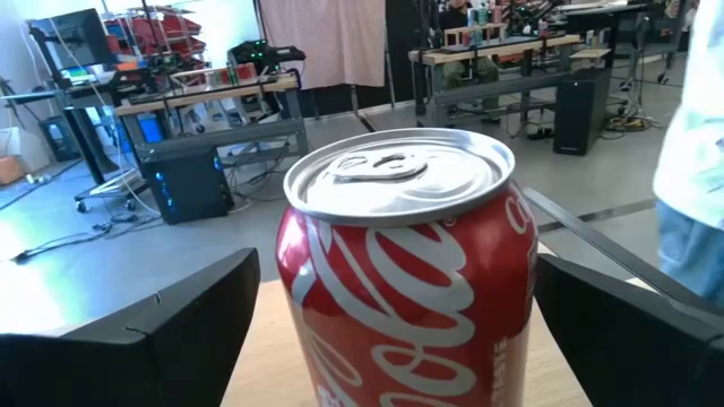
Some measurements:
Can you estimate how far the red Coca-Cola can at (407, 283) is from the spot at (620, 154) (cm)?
337.8
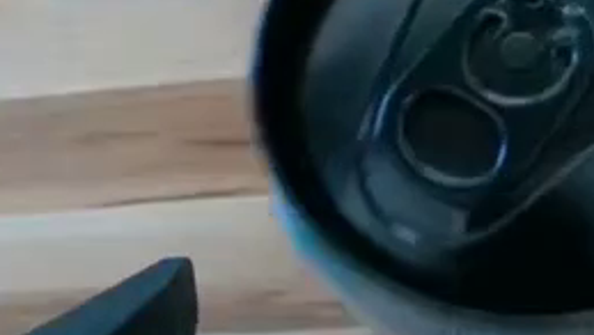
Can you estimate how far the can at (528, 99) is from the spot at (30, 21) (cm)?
24.0
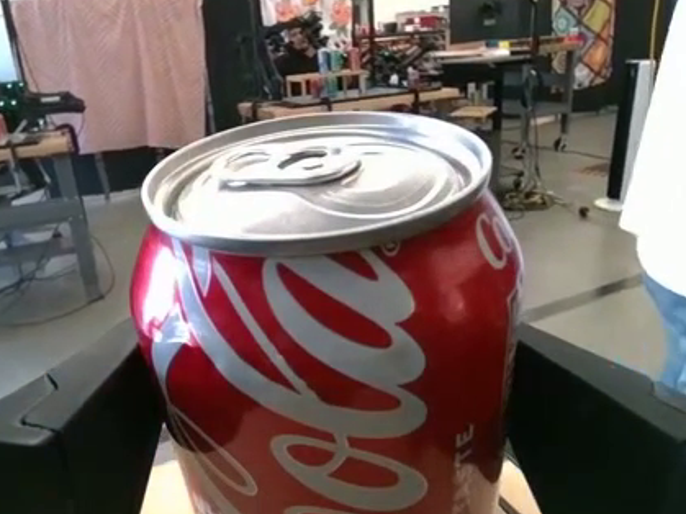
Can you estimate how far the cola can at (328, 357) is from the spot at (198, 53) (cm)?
469.3
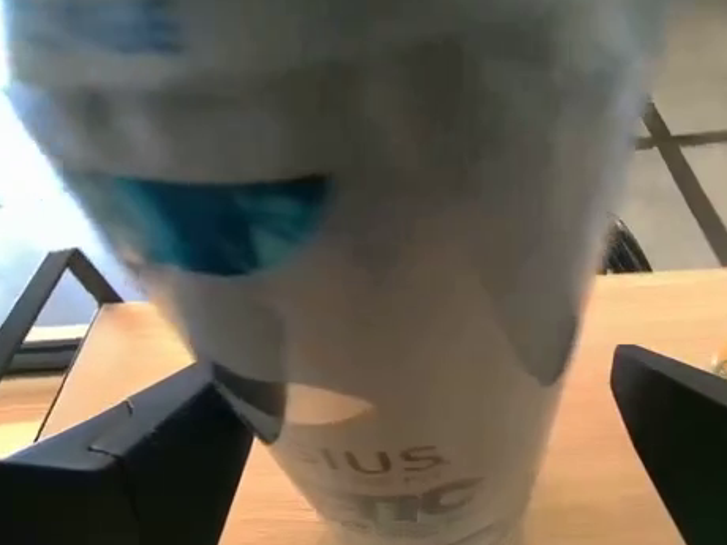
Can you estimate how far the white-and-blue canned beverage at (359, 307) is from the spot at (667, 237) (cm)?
171.4
